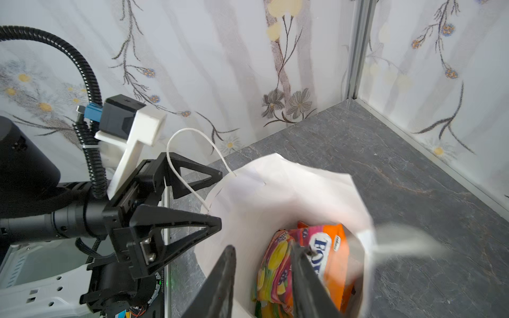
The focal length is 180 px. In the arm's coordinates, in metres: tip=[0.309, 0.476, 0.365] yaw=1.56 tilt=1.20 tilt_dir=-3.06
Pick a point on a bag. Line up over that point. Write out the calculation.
Bag: at (257, 193)
Spot straight below the gripper: (300, 303)
Offset right in the picture ≈ -0.043 m
Offset up in the picture ≈ 0.136 m
Picture right, in the arm's axes = (cos(yaw), sin(yaw)) = (cos(1.56), sin(1.56)) = (0.011, 1.000)
Picture up, in the arm's axes = (-sin(yaw), cos(yaw)) = (-1.000, 0.011)
Move = offset right × picture right + offset up × picture up = -0.043 × (0.011, 1.000) + 0.136 × (-1.000, 0.011) = (-0.136, -0.042) m
Target = tip + move = (0.309, 0.476) + (-0.136, -0.042) = (0.173, 0.434) m
Length of the move = √((-0.136)² + (-0.042)²) = 0.142 m
Lined up before the move (within 0.02 m)? 0.142 ≥ 0.02, so no
